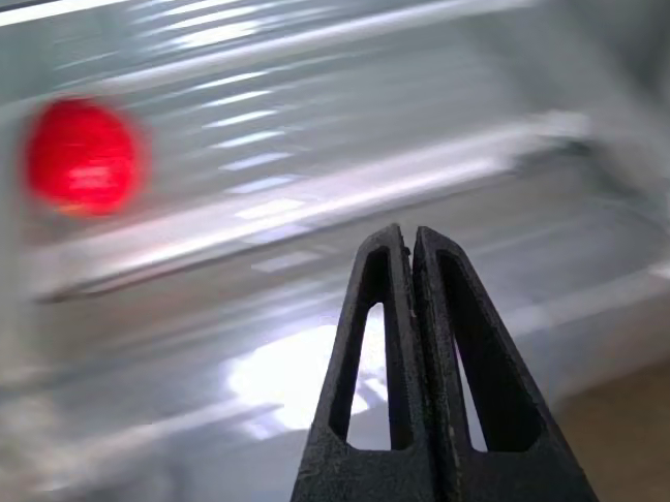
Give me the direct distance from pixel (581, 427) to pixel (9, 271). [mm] 1051
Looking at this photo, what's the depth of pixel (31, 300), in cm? 51.9
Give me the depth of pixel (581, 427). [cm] 121.4
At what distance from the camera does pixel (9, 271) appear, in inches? 19.6
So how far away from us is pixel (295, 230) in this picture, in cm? 55.9
